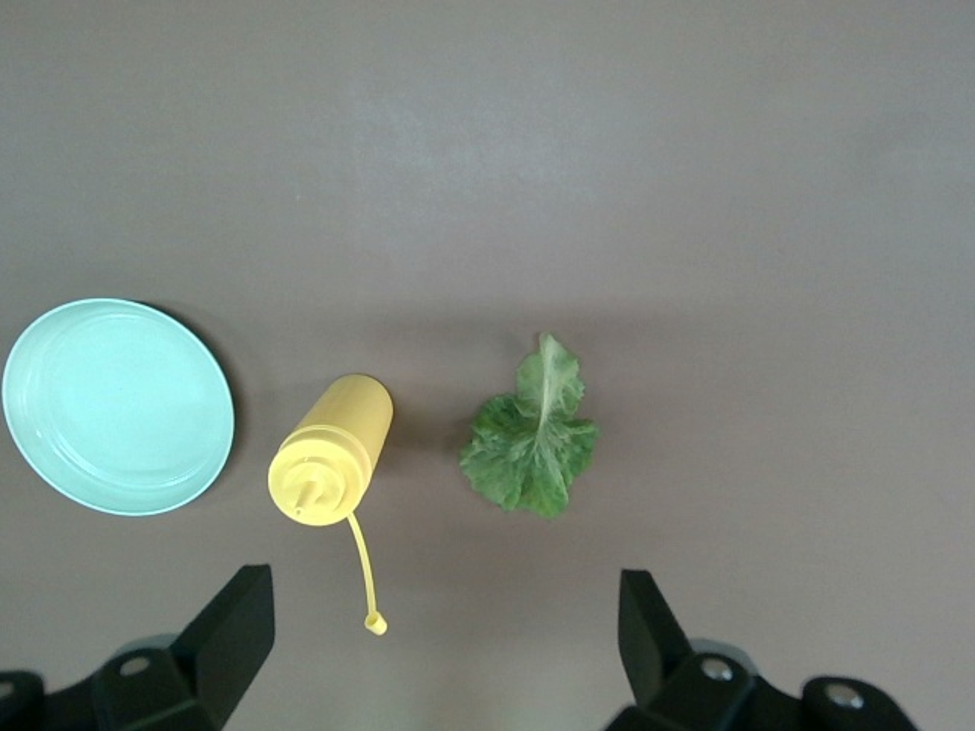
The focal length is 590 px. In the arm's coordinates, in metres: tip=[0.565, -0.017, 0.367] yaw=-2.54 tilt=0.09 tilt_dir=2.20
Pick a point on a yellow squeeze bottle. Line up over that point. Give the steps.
Yellow squeeze bottle: at (320, 472)
Going straight down, the gripper lands at: (473, 348)
Offset right in the image ~ -0.095 m
Offset up in the image ~ -0.049 m
Image right, in the arm's axes = (cos(yaw), sin(yaw)) = (cos(-2.54), sin(-2.54)) = (-0.824, -0.566)
Image up, in the arm's axes = (-sin(yaw), cos(yaw)) = (0.566, -0.824)
Move = offset right * image right + offset up * image up = -0.095 * (-0.824, -0.566) + (-0.049) * (0.566, -0.824) = (0.051, 0.094) m
New position = tip + move = (0.565, -0.017) + (0.051, 0.094) = (0.616, 0.077) m
Length of the move = sqrt(0.051**2 + 0.094**2) = 0.107 m
Lined up to begin with (within 0.02 m)? 0.107 >= 0.02, so no
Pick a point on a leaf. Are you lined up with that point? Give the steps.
Leaf: at (523, 457)
Going straight down, the gripper lands at: (473, 348)
Offset right in the image ~ 0.044 m
Offset up in the image ~ -0.099 m
Image right, in the arm's axes = (cos(yaw), sin(yaw)) = (cos(-2.54), sin(-2.54)) = (-0.824, -0.566)
Image up, in the arm's axes = (-sin(yaw), cos(yaw)) = (0.566, -0.824)
Move = offset right * image right + offset up * image up = 0.044 * (-0.824, -0.566) + (-0.099) * (0.566, -0.824) = (-0.092, 0.057) m
New position = tip + move = (0.565, -0.017) + (-0.092, 0.057) = (0.473, 0.040) m
Length of the move = sqrt((-0.092)**2 + 0.057**2) = 0.108 m
Lined up (within 0.02 m)? 0.108 >= 0.02, so no
